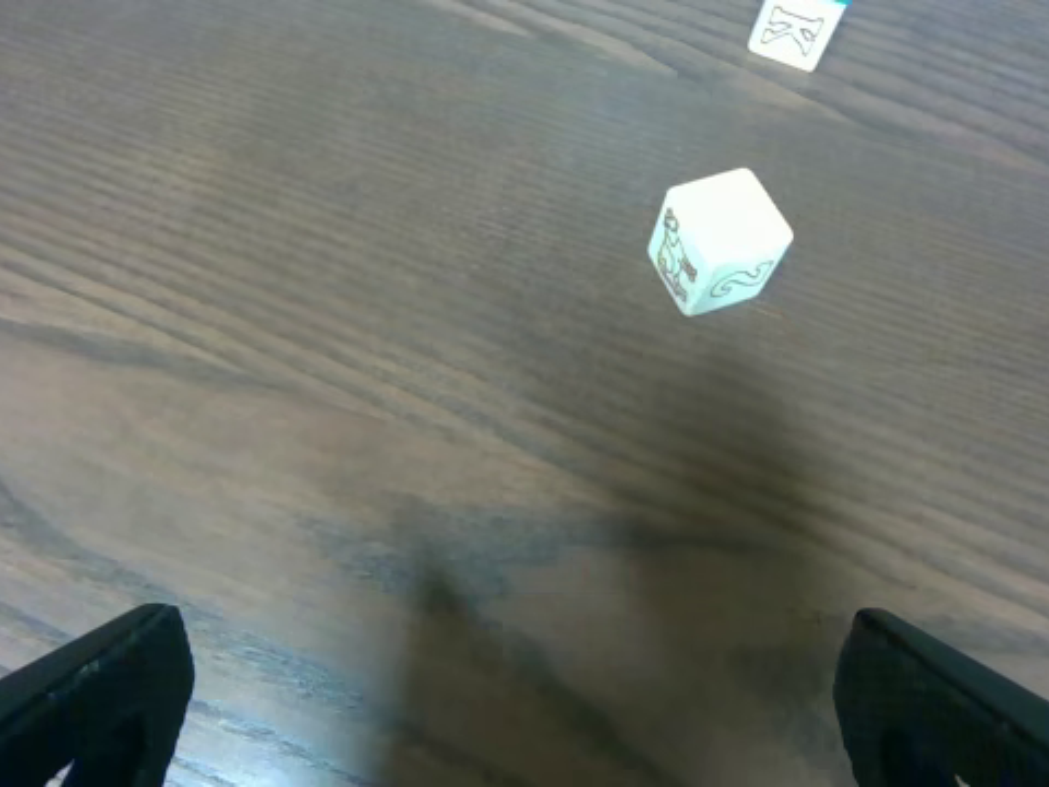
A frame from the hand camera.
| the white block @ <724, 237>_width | 39 millimetres |
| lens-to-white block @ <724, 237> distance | 208 millimetres |
